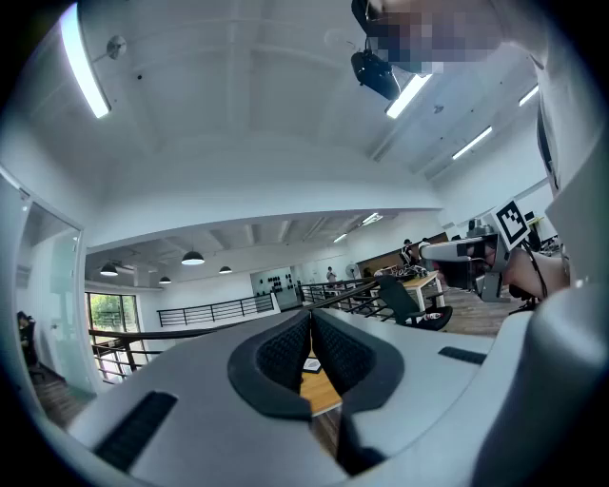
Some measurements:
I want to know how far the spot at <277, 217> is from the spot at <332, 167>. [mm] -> 1439
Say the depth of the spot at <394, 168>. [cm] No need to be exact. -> 315
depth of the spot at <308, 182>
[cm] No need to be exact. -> 214
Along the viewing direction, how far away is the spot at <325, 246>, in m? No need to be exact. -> 8.28
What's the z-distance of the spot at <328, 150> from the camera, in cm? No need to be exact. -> 252
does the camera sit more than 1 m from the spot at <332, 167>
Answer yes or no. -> Yes.
